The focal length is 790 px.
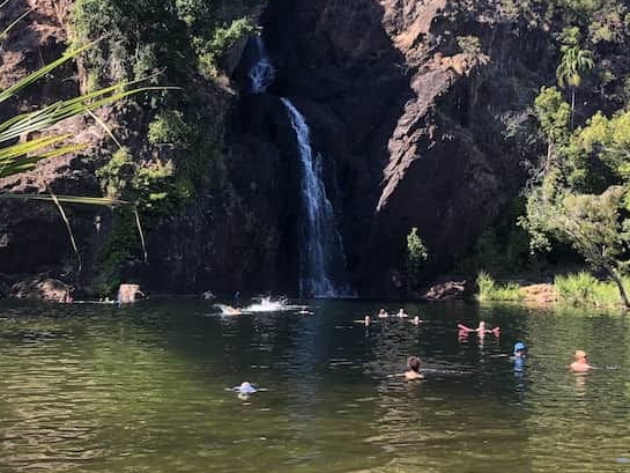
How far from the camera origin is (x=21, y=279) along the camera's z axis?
4281 cm

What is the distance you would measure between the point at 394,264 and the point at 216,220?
1175 centimetres

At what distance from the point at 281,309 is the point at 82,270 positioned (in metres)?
12.1

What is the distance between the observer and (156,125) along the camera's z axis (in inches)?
1773

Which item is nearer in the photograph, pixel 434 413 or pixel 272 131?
pixel 434 413

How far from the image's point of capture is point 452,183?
49.8 metres

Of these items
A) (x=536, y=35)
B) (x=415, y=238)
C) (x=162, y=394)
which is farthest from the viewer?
(x=536, y=35)

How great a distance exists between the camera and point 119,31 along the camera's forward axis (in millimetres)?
44511

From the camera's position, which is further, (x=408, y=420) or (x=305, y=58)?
(x=305, y=58)

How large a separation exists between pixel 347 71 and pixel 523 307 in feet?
69.3

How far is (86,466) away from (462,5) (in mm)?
48717

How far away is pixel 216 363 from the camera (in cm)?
2073

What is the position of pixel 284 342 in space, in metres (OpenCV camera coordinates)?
(-0.93, 3.32, 25.33)

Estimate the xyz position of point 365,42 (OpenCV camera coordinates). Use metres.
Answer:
(3.57, -13.60, 54.55)

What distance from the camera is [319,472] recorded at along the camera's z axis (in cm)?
1086

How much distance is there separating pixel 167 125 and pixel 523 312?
22.0 metres

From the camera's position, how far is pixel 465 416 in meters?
14.7

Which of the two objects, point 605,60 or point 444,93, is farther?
point 605,60

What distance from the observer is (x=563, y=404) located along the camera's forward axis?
1596 cm

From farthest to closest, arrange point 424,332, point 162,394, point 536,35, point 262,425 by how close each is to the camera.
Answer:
point 536,35, point 424,332, point 162,394, point 262,425

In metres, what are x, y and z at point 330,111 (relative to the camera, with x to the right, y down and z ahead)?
(1.02, -8.36, 52.48)

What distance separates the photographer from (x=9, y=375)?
60.4 ft

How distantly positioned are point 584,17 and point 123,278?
136 ft
